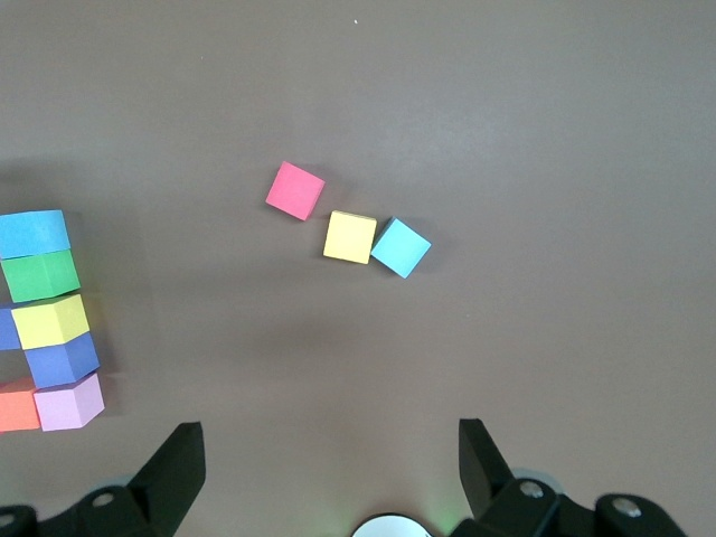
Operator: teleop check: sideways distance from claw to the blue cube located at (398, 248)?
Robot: 6.7 cm right
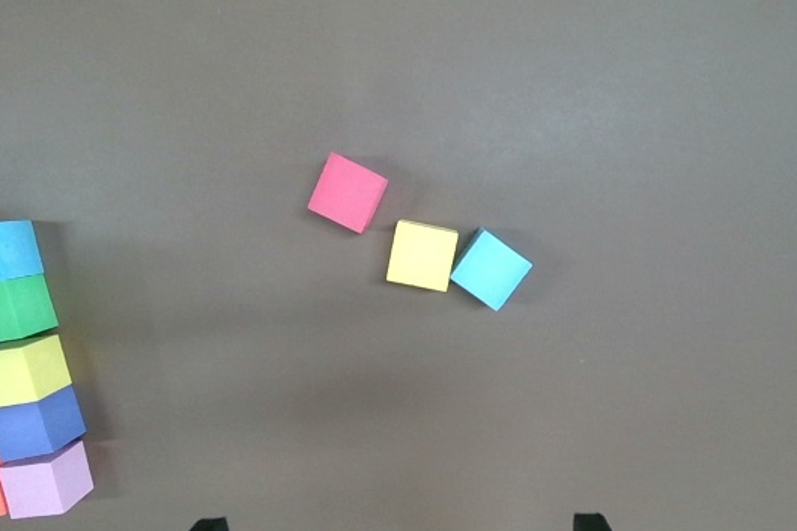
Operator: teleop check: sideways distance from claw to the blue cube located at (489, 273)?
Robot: 6.3 cm right
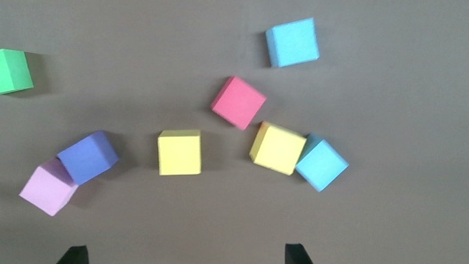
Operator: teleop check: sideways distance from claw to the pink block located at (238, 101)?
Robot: 5.7 cm right
